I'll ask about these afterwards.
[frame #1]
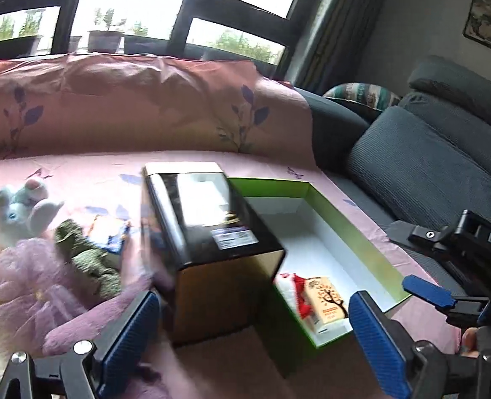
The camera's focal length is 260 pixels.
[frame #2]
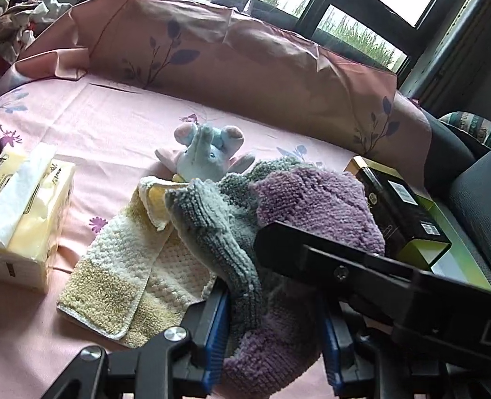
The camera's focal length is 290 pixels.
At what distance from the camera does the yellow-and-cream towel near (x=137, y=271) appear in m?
Close to 0.235 m.
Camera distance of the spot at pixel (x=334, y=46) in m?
Depth: 1.301 m.
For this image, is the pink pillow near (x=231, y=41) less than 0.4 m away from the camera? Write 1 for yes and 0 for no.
0
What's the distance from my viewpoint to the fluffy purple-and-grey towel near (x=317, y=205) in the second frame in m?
0.125 m.
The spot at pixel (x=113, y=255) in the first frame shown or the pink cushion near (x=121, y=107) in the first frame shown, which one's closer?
The spot at pixel (x=113, y=255) in the first frame shown, I think.
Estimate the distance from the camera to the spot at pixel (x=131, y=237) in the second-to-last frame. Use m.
0.323 m, roughly.
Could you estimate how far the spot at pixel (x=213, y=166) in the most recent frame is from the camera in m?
Estimated at 0.338 m.
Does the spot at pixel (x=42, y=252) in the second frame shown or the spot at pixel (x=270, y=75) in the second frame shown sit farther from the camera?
the spot at pixel (x=270, y=75) in the second frame shown
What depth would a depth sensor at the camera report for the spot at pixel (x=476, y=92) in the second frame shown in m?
Approximately 1.149 m.
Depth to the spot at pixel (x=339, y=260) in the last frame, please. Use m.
It's roughly 0.085 m from the lens.
